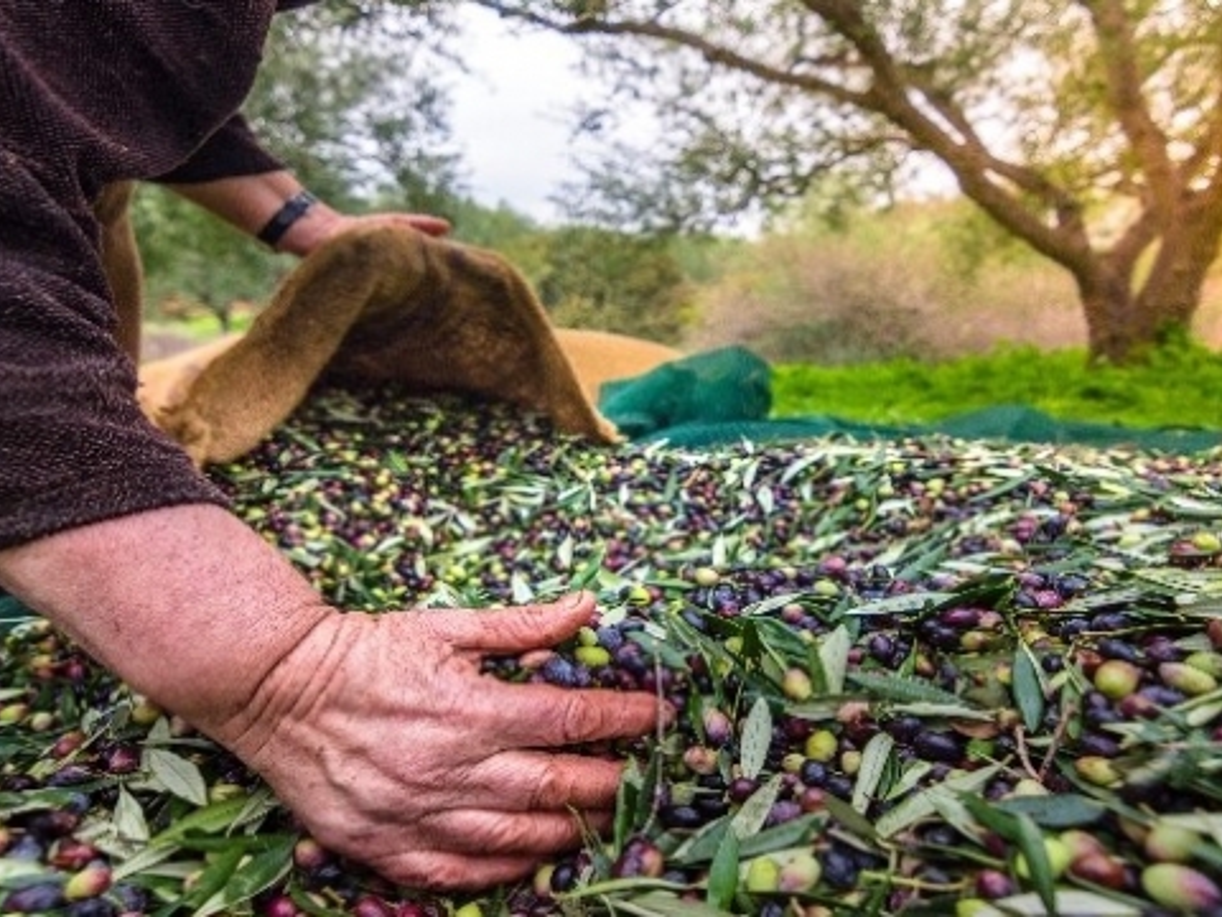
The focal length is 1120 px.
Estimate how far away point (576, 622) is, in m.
0.708
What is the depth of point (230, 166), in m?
1.365
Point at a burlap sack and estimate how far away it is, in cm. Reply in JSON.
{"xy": [390, 342], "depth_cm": 144.0}
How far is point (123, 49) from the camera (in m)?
0.738
